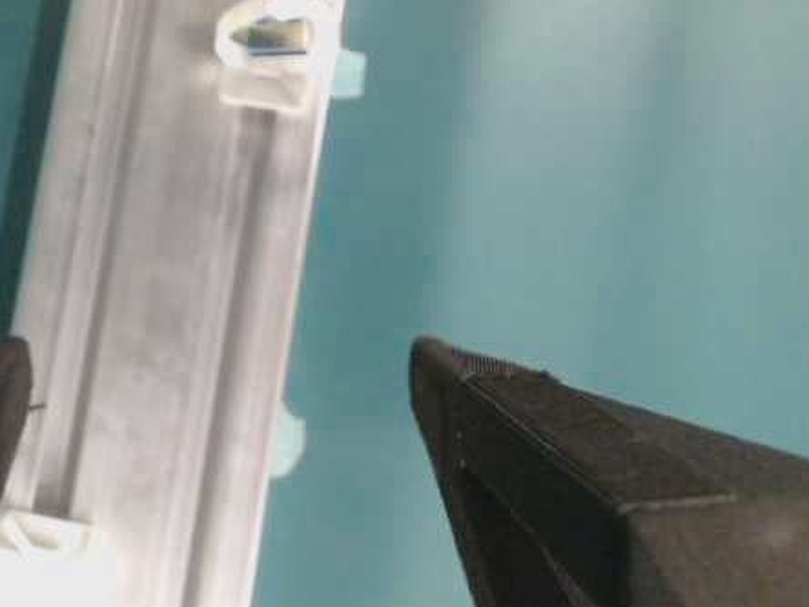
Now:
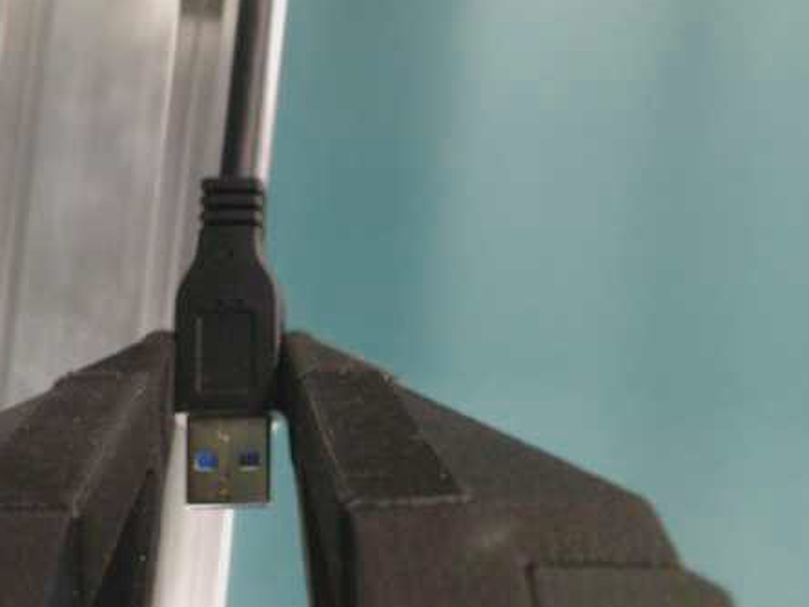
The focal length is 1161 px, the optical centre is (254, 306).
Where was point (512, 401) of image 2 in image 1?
hidden
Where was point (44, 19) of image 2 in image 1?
[123, 126]
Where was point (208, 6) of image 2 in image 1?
[258, 124]
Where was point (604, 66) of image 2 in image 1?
[580, 184]
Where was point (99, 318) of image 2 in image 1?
[154, 374]
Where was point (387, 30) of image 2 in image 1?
[402, 144]
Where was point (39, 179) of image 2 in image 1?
[111, 258]
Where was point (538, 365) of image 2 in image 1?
hidden
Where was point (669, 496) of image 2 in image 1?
hidden
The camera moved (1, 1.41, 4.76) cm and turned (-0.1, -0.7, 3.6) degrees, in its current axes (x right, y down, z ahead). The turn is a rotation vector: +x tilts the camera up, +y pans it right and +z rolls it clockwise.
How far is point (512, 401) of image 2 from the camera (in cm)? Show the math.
Match in image 1: hidden, so can't triangulate
Estimated depth ≈ 23.5 cm
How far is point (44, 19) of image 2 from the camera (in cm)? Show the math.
Match in image 1: (123, 126)
Lens distortion: small
Corrected for the turn = (123, 126) rotated by (0.1, 0.7, -3.6) degrees = (126, 132)
Shift in y = 132 − 19 = 113 px
Pixels from centre = 132 − 306 = -174 px
Depth = (focal length × move down − pixels from centre × move ahead) ÷ shift = (1161 × 1.41 − (-174) × 4.76) ÷ 113 = (1637.01 − (-828.24)) ÷ 113 = 2465.25 ÷ 113 = 21.8 cm
